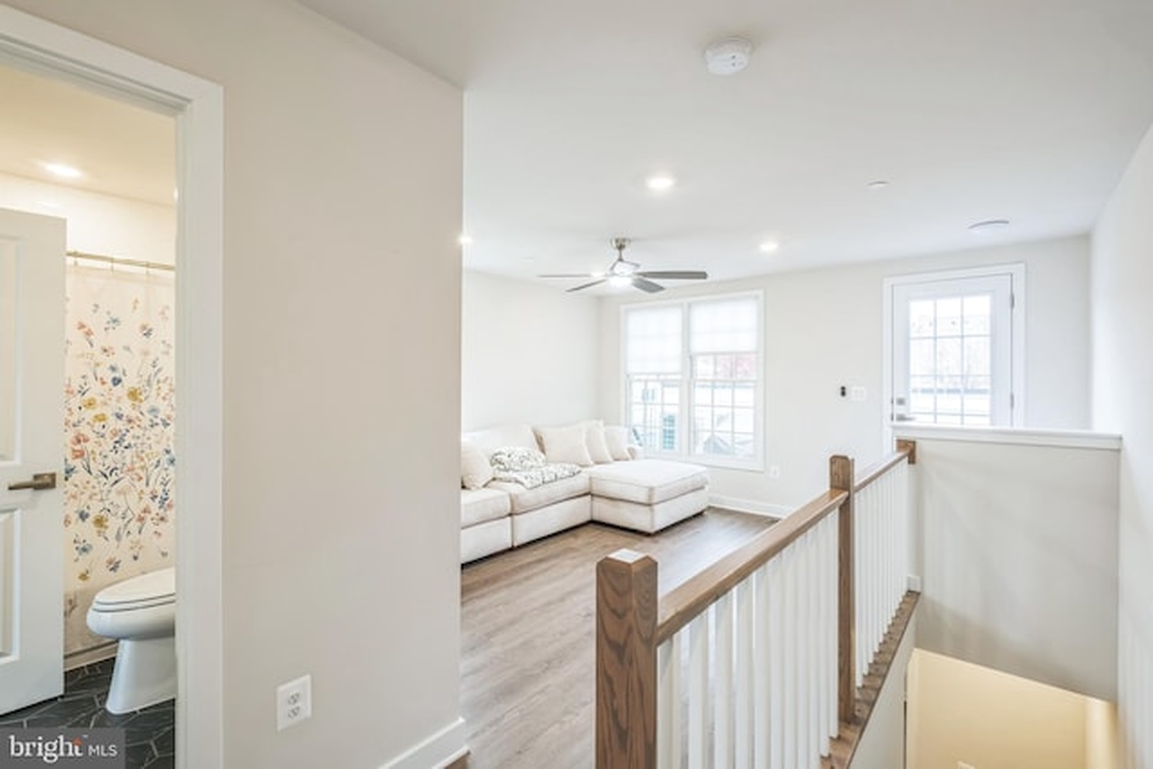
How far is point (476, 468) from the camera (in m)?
4.398
